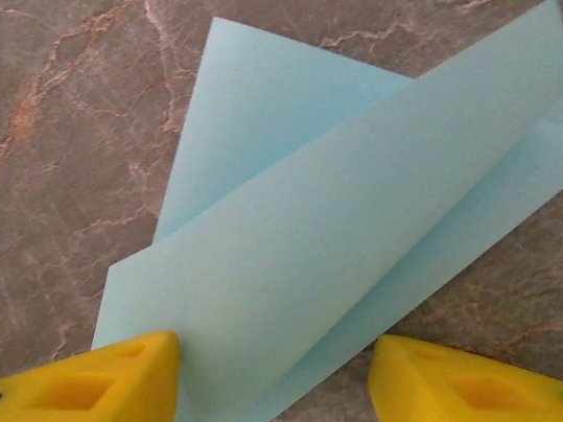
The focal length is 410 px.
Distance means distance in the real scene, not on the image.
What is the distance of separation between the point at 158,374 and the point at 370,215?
0.171 ft

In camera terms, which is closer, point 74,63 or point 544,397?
point 544,397

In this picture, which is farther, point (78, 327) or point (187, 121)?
point (78, 327)

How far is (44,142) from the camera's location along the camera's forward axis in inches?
5.18

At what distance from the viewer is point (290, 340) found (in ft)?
0.310

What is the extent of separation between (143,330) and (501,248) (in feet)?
0.298

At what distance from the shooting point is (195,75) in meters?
0.106

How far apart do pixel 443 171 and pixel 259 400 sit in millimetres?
70

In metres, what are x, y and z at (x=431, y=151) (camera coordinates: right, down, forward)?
(0.029, -0.011, 0.079)

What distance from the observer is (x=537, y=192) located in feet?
0.253

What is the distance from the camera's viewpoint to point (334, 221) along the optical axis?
8.6 centimetres

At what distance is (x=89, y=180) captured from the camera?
0.125m

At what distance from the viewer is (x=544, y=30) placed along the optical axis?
0.073 metres

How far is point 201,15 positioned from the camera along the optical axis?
103mm

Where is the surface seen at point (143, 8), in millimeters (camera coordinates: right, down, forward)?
(-38, -56, 110)

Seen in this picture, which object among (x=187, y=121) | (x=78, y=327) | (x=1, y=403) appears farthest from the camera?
(x=78, y=327)

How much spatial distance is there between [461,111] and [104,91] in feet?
0.320

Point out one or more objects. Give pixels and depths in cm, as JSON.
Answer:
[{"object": "paper", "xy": [359, 190], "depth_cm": 8.4}]
